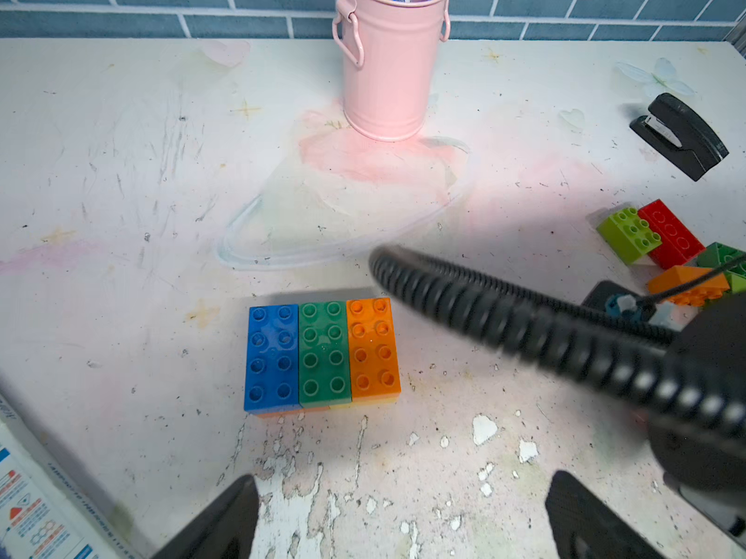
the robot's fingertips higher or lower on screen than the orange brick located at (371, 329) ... lower
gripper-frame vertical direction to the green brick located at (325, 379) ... down
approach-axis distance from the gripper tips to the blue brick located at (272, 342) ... 109 millimeters
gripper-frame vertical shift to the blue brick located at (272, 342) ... 29 millimeters down
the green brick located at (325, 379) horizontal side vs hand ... left
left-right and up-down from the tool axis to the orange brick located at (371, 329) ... 22 millimeters to the left, 27 millimeters down
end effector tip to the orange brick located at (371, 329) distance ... 127 millimeters
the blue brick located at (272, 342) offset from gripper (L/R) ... 86 millimeters to the left
